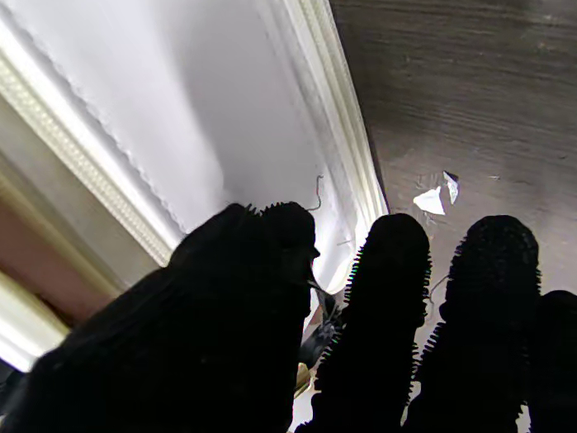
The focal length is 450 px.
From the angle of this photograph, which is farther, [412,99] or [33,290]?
[412,99]

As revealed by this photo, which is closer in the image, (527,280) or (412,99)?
(527,280)

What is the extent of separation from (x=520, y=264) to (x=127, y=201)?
0.300 feet

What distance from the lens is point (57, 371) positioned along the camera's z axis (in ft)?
0.200

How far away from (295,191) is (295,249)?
0.200 ft

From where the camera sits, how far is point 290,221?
98 mm

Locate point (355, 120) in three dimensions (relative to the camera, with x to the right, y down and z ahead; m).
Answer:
(0.022, -0.031, 0.150)

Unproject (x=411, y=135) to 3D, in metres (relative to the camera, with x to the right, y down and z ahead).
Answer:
(0.040, -0.026, 0.144)

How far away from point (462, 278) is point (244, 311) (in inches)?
1.95

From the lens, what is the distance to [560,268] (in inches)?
5.77

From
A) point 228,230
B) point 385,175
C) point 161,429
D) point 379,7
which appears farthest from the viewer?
point 385,175

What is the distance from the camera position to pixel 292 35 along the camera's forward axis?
12.7 centimetres

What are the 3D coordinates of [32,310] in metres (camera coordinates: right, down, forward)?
(-0.053, 0.020, 0.096)

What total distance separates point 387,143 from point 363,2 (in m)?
0.048

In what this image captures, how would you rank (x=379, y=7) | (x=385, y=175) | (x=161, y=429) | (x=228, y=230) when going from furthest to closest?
(x=385, y=175) > (x=379, y=7) > (x=228, y=230) > (x=161, y=429)

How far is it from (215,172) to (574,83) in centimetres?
9.2

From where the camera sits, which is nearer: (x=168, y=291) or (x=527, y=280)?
(x=168, y=291)

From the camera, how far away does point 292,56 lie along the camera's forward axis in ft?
0.431

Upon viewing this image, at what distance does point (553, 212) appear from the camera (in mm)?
131

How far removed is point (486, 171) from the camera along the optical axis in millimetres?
136

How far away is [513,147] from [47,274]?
12.1 cm

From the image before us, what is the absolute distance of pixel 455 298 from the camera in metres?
0.095

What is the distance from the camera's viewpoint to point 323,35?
130 mm
